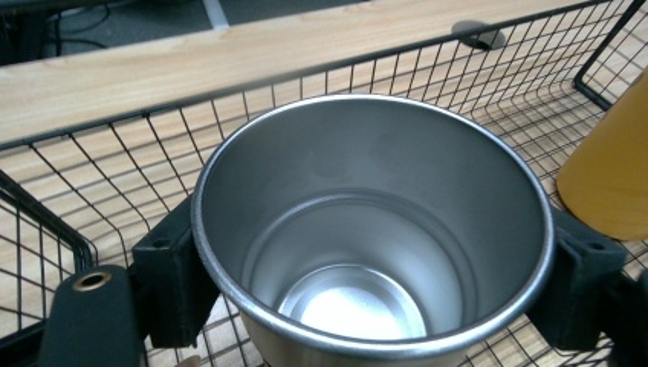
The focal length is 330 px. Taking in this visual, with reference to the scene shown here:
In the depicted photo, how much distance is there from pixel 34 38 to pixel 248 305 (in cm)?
156.9

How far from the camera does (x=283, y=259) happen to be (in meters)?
0.110

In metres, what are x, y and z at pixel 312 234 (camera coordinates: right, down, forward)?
(-0.004, 0.018, 0.115)

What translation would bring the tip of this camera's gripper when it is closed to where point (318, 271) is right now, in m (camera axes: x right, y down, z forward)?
(-0.012, 0.025, 0.011)

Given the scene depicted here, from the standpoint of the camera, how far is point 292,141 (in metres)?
0.092

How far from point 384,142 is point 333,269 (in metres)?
0.054

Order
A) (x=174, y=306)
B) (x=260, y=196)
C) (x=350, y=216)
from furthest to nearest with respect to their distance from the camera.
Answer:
(x=350, y=216), (x=260, y=196), (x=174, y=306)

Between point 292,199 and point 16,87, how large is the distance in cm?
25.8

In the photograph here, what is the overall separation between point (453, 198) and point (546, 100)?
22.4 cm

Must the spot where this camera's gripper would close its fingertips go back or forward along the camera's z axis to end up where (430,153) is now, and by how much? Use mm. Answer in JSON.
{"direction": "back", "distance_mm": 20}

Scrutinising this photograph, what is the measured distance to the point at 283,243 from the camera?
0.108 metres

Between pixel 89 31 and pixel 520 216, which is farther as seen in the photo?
pixel 89 31

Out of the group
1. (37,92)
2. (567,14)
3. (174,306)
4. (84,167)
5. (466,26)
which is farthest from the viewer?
(567,14)

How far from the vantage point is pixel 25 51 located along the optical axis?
42.48 inches

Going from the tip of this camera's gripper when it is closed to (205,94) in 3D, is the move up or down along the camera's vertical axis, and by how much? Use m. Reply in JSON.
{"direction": "up", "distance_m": 0.044}

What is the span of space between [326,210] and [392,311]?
0.135 ft

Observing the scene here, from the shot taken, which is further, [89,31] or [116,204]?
[89,31]

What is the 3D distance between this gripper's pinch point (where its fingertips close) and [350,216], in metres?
0.004

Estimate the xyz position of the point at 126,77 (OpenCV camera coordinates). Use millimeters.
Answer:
(-148, -80, 247)

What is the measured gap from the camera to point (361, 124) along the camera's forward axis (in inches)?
3.72

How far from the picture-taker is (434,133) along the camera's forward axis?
9.0 centimetres

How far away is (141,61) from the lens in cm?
25.7

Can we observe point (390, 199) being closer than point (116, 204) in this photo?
Yes

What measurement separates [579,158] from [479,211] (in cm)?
14.5

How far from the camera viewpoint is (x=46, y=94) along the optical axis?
23.2 centimetres

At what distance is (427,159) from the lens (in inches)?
3.73

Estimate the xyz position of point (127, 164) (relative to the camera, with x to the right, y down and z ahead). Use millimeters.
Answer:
(-122, -12, 204)
